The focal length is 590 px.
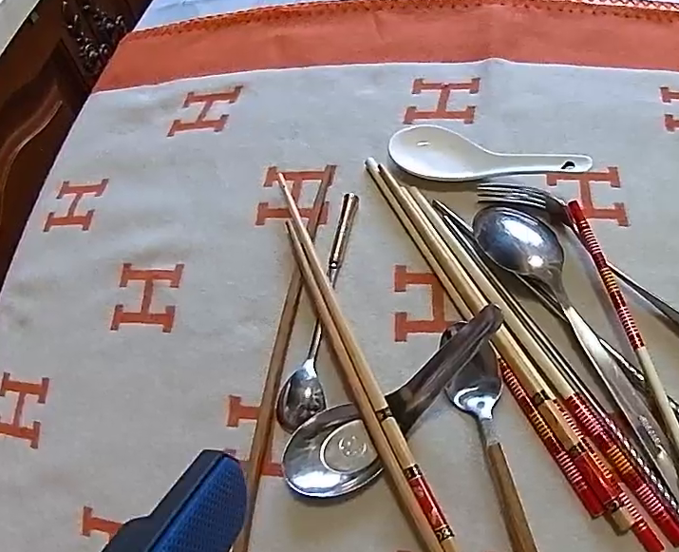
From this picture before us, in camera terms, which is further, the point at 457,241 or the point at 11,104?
the point at 11,104

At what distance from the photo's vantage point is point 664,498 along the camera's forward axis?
0.222 m

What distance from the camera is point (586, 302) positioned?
0.283 metres

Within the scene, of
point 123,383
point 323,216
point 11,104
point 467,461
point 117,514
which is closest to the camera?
point 467,461

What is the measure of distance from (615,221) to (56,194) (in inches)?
15.37

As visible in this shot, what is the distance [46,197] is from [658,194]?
43.0 centimetres

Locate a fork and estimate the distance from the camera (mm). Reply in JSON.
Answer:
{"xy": [522, 197], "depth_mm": 315}

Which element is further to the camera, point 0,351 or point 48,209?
point 48,209

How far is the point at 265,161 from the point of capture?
1.235ft

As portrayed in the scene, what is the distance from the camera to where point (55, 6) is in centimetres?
53.0

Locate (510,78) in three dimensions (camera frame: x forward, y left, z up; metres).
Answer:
(0.374, -0.113, 0.138)

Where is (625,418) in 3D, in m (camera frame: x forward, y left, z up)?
(0.246, -0.133, -0.068)

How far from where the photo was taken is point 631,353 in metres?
0.264

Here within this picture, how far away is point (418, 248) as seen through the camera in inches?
12.51

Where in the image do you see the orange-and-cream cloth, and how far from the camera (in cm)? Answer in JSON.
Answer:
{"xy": [166, 370], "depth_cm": 31.5}

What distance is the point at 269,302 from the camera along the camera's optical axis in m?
0.322

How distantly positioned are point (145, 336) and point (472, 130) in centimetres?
23.5

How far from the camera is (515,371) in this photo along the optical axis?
267mm

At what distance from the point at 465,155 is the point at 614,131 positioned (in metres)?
0.101

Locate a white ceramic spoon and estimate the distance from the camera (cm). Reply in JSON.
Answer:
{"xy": [434, 152], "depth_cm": 34.5}

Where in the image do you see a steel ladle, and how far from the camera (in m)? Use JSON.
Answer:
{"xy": [335, 454], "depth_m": 0.272}
